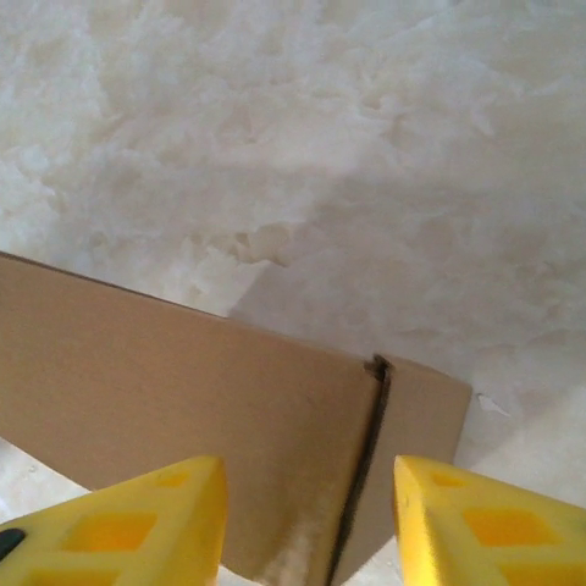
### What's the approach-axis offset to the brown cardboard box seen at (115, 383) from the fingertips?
around 1.7 in

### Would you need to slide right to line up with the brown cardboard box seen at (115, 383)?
no

